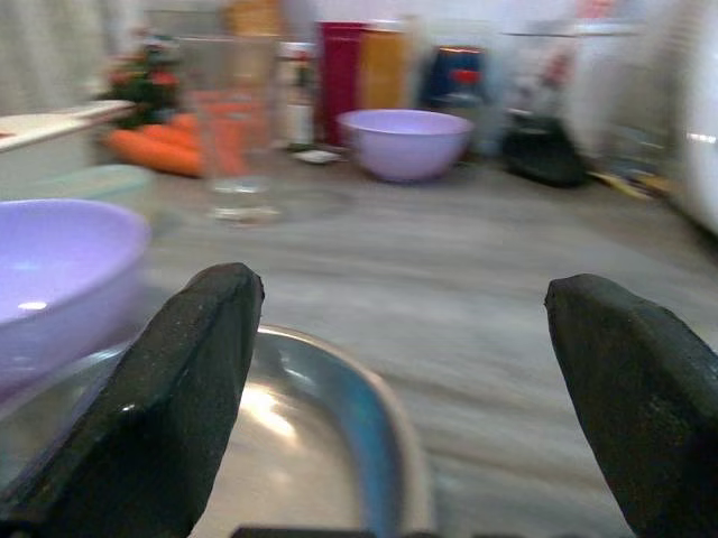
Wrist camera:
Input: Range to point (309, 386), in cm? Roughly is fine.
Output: About 18 cm.
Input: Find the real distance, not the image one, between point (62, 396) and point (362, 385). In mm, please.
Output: ~116 mm
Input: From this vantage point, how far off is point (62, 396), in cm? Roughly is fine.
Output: I'd estimate 17 cm.
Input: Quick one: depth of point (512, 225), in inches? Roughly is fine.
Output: It's 15 in away.
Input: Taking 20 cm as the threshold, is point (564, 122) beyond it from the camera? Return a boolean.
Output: True
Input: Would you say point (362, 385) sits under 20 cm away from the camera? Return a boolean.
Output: True
